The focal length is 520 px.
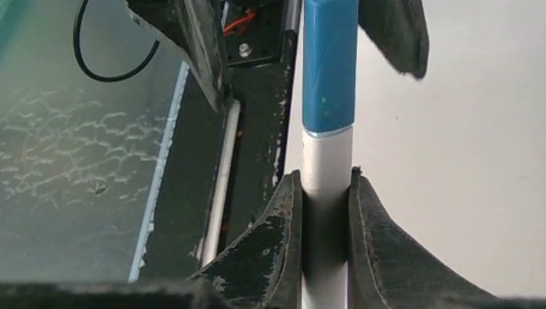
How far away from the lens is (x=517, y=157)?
1.245 ft

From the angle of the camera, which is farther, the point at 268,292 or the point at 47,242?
the point at 47,242

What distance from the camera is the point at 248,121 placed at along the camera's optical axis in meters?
0.503

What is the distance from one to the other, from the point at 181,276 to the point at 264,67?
21.8cm

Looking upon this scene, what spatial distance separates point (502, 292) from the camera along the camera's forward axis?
34.0 cm

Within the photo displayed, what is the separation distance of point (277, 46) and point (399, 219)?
23.1 centimetres

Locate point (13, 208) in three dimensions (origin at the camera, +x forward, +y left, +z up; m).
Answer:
(0.564, 0.263, -0.055)

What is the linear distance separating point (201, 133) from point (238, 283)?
0.441 m

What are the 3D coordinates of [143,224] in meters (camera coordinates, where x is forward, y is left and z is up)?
(0.487, 0.116, -0.063)

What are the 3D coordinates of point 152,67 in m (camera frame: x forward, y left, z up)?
(0.592, 0.133, 0.098)

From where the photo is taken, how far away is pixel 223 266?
0.284 ft

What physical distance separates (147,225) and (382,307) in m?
0.440

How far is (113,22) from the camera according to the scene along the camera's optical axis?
2.188ft

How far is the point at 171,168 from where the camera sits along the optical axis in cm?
50.5

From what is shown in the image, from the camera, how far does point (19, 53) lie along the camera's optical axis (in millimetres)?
712

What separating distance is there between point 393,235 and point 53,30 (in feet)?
2.323

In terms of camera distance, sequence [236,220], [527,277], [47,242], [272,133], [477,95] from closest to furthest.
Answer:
[527,277], [477,95], [236,220], [272,133], [47,242]

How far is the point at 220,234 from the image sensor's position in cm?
45.4

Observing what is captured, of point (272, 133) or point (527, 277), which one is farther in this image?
point (272, 133)

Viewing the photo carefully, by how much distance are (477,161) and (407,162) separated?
2.18 inches

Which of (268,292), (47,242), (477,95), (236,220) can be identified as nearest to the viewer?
(268,292)

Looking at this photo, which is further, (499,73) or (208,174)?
(208,174)

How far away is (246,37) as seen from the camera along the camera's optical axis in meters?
0.553
